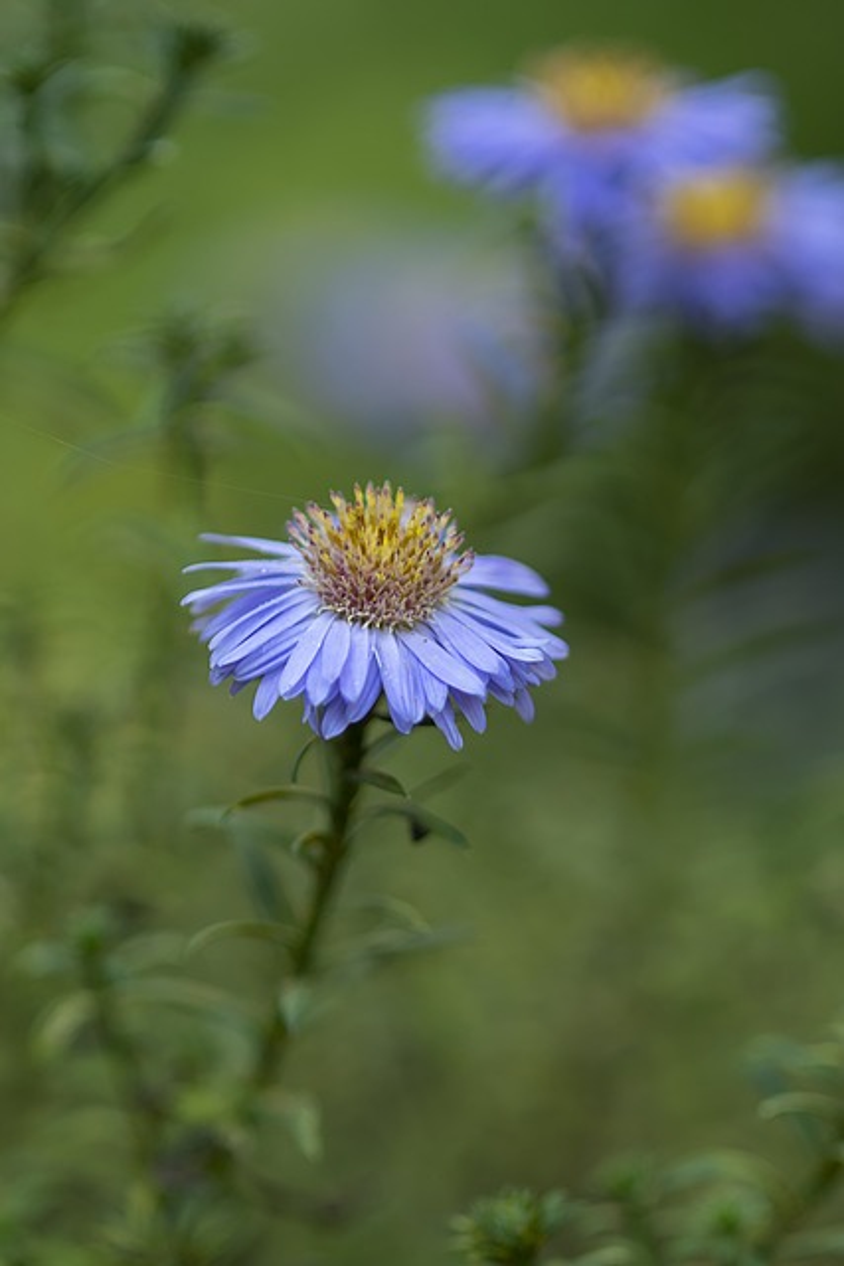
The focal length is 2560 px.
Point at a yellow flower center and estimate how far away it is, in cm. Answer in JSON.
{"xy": [380, 556], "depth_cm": 21.1}
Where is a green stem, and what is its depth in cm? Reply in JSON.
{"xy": [319, 895], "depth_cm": 21.7}
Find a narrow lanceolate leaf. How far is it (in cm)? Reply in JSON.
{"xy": [184, 997], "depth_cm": 22.7}
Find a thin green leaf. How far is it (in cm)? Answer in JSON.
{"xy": [242, 932], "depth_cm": 21.9}
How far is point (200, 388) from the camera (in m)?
0.241
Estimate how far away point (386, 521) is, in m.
0.214
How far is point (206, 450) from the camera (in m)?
0.248
